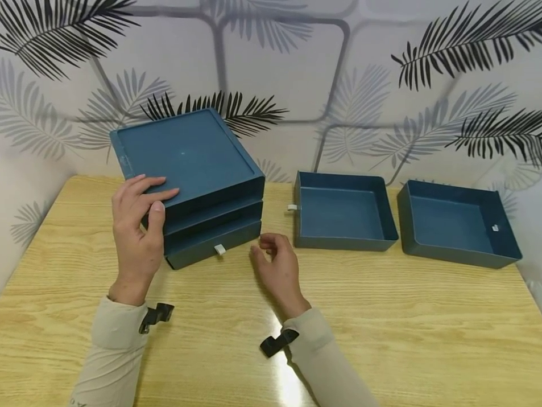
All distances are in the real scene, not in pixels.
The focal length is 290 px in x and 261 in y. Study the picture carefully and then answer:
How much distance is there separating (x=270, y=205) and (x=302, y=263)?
0.171 metres

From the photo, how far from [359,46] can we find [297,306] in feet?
1.511

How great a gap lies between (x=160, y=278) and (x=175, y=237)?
0.343 feet

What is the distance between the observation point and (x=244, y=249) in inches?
23.73

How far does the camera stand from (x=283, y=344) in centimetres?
46.8

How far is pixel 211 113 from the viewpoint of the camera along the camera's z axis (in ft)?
1.729

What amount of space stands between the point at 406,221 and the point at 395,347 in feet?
0.935

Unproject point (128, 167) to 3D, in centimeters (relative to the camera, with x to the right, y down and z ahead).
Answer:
(-21.2, -5.9, 43.7)

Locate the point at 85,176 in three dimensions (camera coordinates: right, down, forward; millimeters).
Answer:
(-452, -74, 714)

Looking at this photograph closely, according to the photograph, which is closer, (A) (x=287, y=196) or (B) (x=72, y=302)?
(B) (x=72, y=302)

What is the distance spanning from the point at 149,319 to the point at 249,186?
25.5 cm

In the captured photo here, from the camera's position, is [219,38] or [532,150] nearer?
[219,38]

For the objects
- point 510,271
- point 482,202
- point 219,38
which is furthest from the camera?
point 482,202

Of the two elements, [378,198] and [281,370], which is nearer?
[281,370]

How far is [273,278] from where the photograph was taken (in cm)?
50.7

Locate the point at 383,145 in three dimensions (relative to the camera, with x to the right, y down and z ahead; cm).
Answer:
(23.6, -13.4, 61.9)

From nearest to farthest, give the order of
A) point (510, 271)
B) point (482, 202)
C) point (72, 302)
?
point (72, 302)
point (510, 271)
point (482, 202)

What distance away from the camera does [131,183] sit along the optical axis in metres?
0.405

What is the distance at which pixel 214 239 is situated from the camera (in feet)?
1.810

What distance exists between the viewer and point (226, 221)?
0.534m

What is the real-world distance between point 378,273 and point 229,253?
30.1cm

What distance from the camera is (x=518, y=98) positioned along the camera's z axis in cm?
51.5

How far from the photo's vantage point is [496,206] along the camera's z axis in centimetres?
63.7
